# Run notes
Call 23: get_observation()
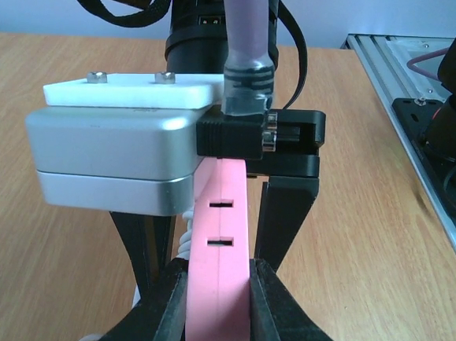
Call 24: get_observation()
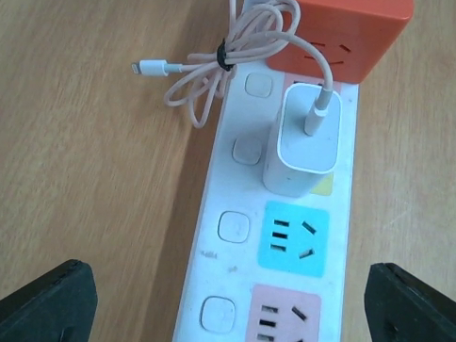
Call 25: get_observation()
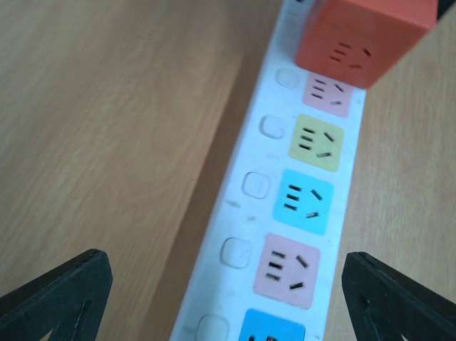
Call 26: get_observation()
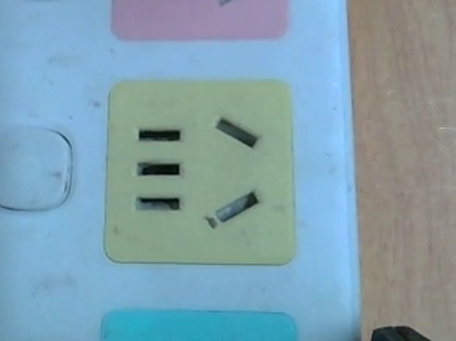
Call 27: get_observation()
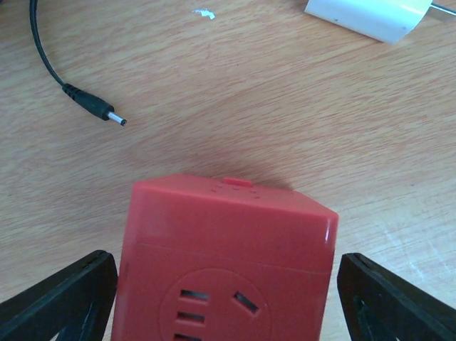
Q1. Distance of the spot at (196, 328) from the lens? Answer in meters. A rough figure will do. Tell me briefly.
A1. The spot at (196, 328) sits about 0.07 metres away.

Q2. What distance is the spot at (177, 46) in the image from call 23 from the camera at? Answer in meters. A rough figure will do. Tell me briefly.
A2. Approximately 0.15 metres.

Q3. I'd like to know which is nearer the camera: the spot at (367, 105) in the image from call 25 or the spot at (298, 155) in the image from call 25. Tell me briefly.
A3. The closer one is the spot at (298, 155) in the image from call 25.

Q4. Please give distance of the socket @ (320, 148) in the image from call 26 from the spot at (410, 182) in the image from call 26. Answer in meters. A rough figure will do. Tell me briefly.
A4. approx 0.04 metres

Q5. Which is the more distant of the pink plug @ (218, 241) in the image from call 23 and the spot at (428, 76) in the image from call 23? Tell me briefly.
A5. The spot at (428, 76) in the image from call 23, by depth.

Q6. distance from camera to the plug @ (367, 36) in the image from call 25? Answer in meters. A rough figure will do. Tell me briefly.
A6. It's roughly 0.16 metres from the lens.

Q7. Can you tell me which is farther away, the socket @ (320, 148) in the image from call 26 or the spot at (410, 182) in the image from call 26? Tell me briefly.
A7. The spot at (410, 182) in the image from call 26.

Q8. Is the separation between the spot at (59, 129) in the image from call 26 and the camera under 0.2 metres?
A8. Yes.

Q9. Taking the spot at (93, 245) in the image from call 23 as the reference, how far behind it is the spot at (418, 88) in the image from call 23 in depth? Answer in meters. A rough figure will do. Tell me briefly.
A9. By about 0.19 metres.

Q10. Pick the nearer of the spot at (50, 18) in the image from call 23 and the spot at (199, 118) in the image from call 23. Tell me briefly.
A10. The spot at (199, 118) in the image from call 23, I think.

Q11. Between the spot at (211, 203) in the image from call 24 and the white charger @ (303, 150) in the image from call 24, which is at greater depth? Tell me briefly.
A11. The spot at (211, 203) in the image from call 24 is farther.

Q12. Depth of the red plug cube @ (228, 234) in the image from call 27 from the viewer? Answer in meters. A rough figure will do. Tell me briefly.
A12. Close to 0.07 metres.

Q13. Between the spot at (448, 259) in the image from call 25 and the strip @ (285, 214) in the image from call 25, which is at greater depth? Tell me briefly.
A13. The spot at (448, 259) in the image from call 25 is deeper.

